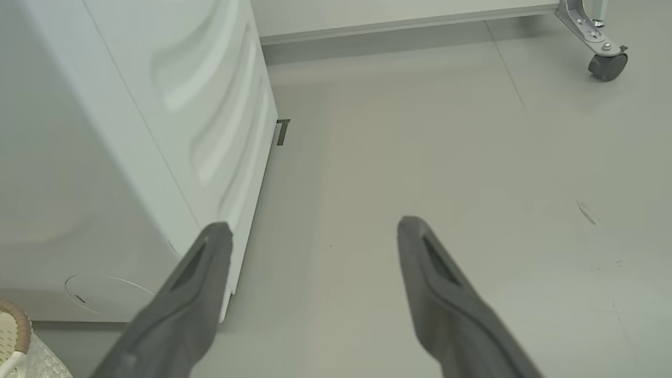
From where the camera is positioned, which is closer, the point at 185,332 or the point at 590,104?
the point at 185,332

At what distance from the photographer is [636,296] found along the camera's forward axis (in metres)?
0.490

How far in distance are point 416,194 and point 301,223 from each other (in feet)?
0.583

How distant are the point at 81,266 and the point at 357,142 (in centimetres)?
47.0

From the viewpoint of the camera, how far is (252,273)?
1.871 feet

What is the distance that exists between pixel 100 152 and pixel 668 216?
0.660 meters

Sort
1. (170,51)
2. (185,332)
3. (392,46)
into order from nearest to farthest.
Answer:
(185,332) < (170,51) < (392,46)

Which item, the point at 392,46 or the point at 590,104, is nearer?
the point at 590,104

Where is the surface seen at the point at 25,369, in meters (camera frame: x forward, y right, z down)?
(0.359, -0.274, 0.161)

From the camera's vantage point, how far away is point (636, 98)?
73.9 cm

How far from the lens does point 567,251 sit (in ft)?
1.780

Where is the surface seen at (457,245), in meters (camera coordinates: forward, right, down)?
(0.564, 0.158, 0.075)

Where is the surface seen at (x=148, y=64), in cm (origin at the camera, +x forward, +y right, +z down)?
(33.6, -15.4, -10.2)

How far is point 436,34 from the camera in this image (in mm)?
993

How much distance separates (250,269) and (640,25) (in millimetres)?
959

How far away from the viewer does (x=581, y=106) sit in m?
0.741

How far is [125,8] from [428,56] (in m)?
0.733

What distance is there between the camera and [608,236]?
0.551 m

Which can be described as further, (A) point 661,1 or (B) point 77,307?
(A) point 661,1

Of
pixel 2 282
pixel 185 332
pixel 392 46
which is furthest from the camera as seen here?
pixel 392 46

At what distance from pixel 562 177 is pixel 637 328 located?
23.7 cm

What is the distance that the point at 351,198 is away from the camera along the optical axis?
0.650 meters

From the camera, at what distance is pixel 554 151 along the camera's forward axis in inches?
26.47
